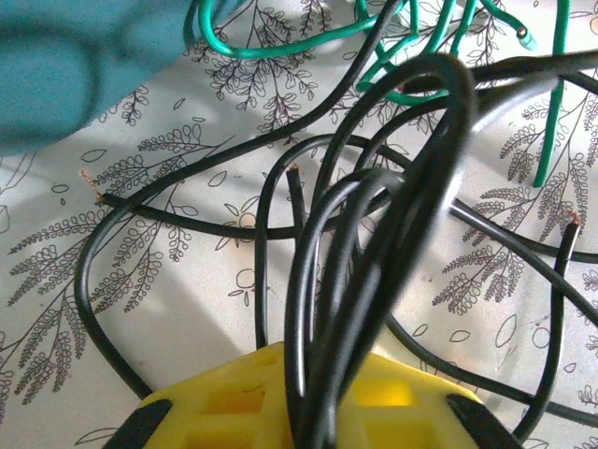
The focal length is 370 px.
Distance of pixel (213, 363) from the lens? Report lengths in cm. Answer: 9.8cm
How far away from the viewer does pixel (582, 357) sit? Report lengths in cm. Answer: 10.9cm
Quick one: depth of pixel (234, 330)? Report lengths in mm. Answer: 100mm
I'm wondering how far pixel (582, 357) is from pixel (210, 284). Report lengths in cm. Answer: 11.3cm
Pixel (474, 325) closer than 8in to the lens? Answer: Yep
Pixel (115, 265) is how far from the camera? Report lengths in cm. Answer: 10.1cm
